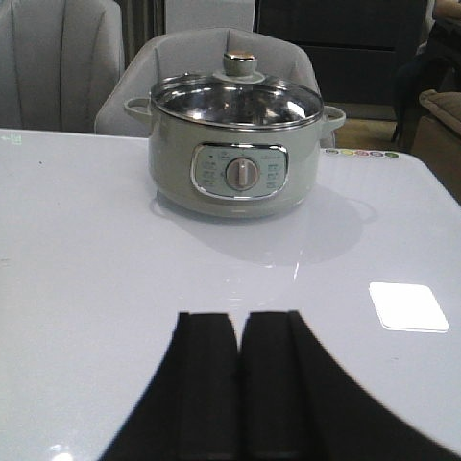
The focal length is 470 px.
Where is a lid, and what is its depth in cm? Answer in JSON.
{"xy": [238, 98], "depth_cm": 61.3}
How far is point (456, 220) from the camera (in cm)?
69.5
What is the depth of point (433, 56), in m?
2.14
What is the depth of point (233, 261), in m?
0.56
